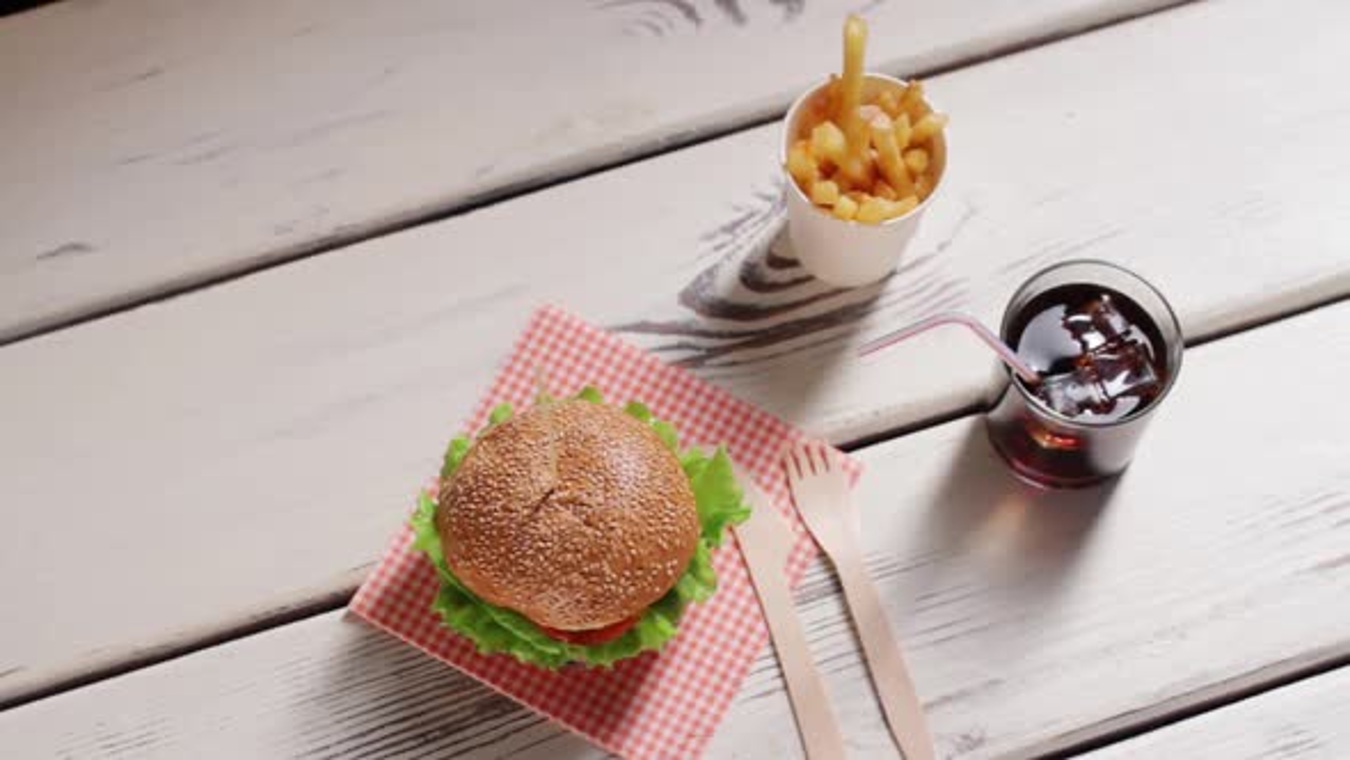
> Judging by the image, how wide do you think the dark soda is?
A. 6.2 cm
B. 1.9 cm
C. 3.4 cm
A
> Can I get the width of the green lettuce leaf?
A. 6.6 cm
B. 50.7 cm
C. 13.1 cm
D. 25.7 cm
C
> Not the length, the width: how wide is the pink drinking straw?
0.4 cm
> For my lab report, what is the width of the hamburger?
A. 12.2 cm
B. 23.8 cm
A
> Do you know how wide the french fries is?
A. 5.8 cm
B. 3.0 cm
A
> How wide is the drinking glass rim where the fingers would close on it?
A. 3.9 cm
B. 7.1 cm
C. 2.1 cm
B
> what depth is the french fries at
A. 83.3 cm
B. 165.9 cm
A
